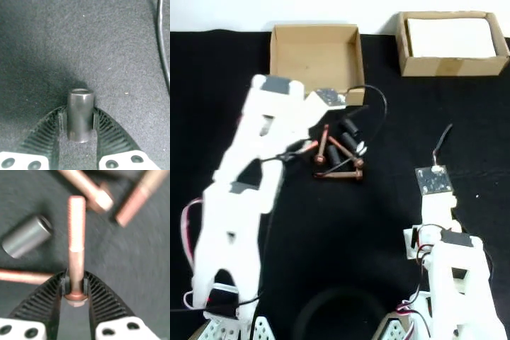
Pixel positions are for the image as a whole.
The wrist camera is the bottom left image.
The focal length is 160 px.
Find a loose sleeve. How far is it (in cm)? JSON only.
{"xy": [27, 236], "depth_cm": 11.1}
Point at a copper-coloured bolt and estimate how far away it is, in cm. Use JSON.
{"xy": [76, 241], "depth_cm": 10.2}
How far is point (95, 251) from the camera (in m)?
0.137
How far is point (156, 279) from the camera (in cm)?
15.9
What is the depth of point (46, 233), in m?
0.114
